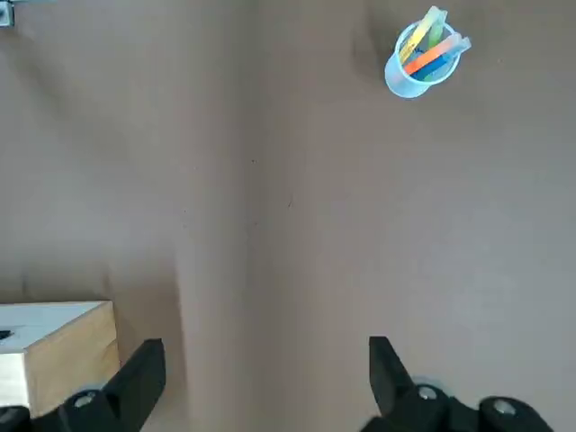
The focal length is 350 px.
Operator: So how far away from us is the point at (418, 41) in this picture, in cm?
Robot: approximately 50 cm
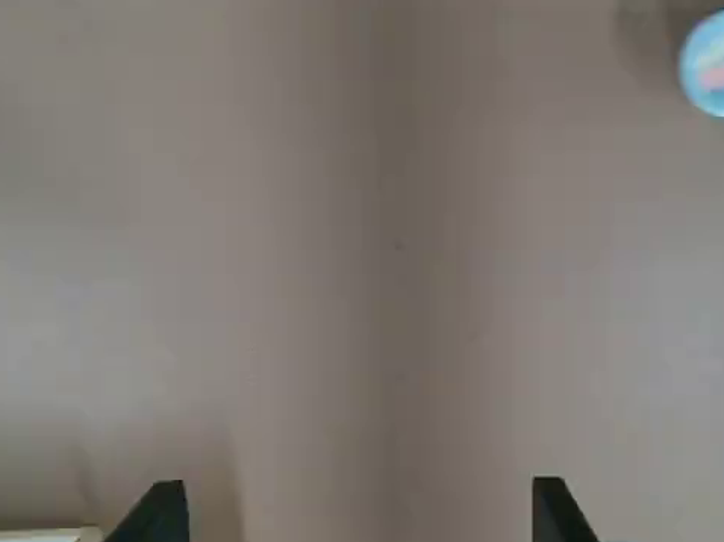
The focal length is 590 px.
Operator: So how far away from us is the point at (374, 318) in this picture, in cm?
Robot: approximately 50 cm
